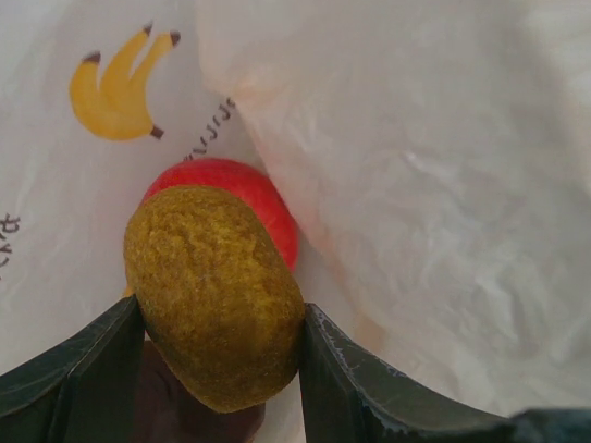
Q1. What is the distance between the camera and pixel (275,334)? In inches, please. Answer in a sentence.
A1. In this image, the depth of pixel (275,334) is roughly 5 in.

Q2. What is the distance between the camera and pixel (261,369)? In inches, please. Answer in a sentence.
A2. In this image, the depth of pixel (261,369) is roughly 5 in.

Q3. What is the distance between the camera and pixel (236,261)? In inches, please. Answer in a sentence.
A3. In this image, the depth of pixel (236,261) is roughly 5 in.

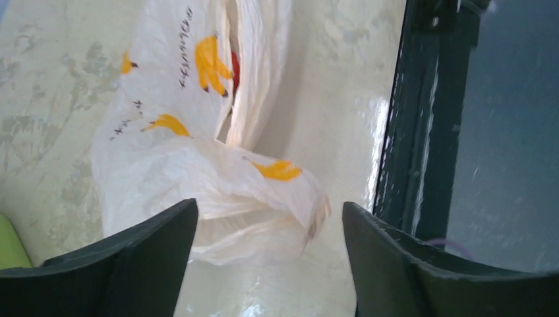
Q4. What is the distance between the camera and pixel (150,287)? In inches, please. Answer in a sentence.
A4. In this image, the depth of pixel (150,287) is roughly 4 in.

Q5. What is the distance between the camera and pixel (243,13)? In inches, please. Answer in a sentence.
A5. In this image, the depth of pixel (243,13) is roughly 9 in.

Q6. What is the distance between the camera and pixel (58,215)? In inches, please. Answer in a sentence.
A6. In this image, the depth of pixel (58,215) is roughly 17 in.

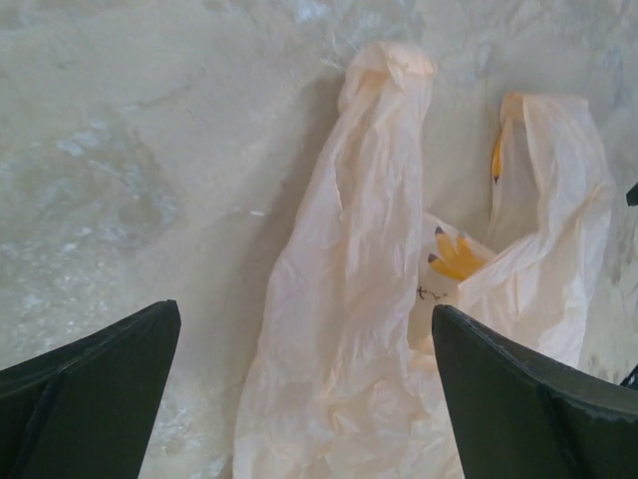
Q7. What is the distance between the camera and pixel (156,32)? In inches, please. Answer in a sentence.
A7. In this image, the depth of pixel (156,32) is roughly 10 in.

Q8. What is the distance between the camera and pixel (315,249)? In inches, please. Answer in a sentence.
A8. In this image, the depth of pixel (315,249) is roughly 10 in.

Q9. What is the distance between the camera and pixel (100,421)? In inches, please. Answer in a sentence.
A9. In this image, the depth of pixel (100,421) is roughly 4 in.

